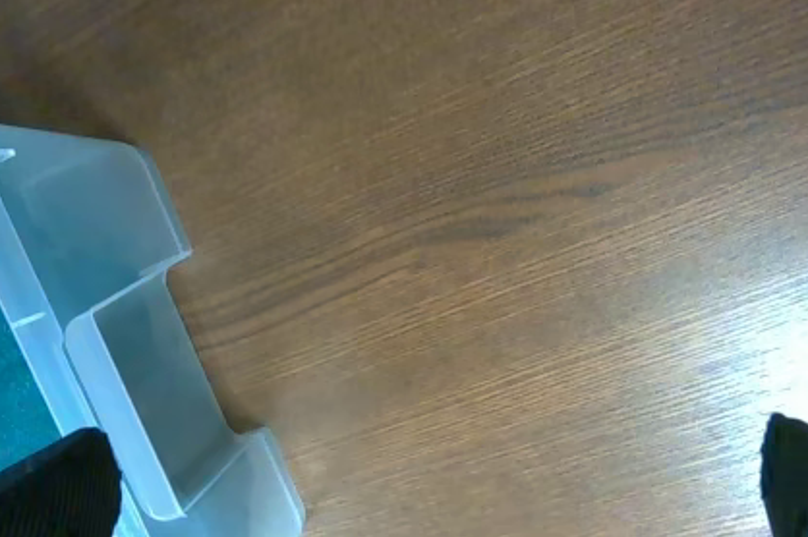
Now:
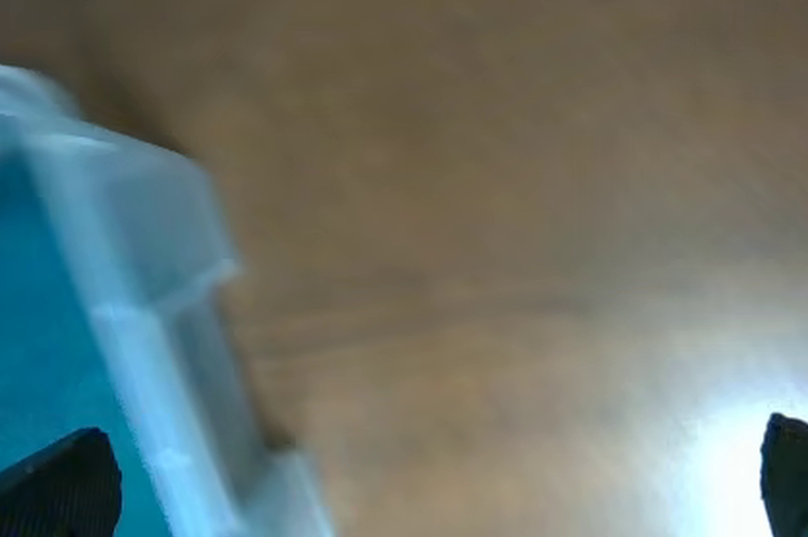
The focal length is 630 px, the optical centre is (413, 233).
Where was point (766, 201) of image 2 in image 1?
[662, 90]
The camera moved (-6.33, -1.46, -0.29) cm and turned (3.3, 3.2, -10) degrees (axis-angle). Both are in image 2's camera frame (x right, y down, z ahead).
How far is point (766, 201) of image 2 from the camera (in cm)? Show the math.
Match in image 1: (662, 90)
Lens distortion: small
With the camera's turn undone = (662, 90) rotated by (-3.3, -3.2, 10) degrees = (637, 171)
Parallax in x = 637 - 766 = -129 px
Pixels from centre = 637 - 413 = 224 px
Depth = (focal length · move right - pixels from centre · move ahead) / parallax = (630 · (-6.33) - 224 · (-0.29)) / (-129) = (-3987.9 - (-64.96)) / (-129) = -3922.94 / (-129) = 30.4 cm
